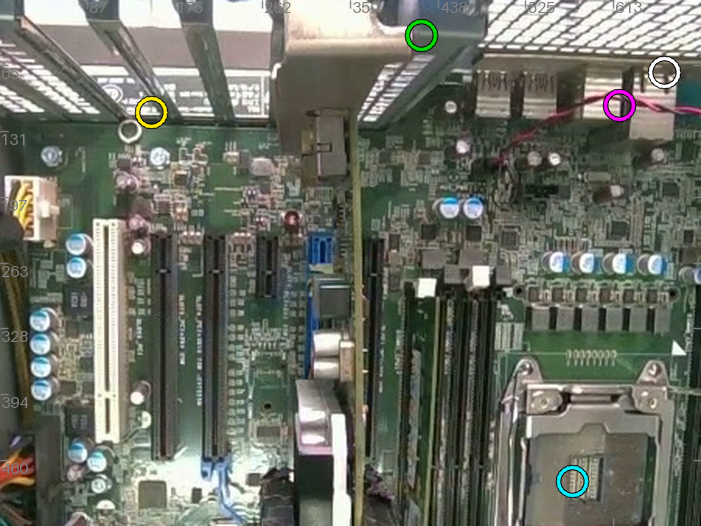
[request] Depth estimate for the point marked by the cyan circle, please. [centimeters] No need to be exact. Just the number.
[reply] 26
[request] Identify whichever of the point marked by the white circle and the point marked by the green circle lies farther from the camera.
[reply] point marked by the white circle
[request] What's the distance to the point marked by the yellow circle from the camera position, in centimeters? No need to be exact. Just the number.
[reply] 22
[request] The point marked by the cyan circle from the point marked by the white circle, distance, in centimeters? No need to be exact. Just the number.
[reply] 16
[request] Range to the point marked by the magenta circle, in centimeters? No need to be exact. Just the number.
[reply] 23
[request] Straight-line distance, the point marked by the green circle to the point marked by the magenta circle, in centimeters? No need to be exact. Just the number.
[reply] 12
